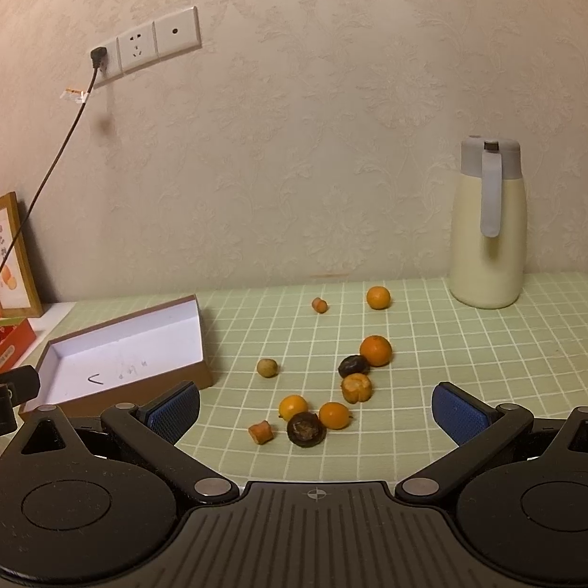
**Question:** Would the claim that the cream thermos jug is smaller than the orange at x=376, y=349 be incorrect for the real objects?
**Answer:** yes

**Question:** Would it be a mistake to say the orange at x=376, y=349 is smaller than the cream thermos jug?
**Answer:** no

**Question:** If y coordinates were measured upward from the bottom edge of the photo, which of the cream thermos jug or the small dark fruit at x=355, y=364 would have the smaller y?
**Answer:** the small dark fruit

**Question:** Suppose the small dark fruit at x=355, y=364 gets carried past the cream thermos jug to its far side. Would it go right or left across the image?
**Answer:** right

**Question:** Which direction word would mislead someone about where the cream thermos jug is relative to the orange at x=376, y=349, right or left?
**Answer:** left

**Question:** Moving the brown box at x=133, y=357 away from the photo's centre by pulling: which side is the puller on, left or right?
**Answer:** left

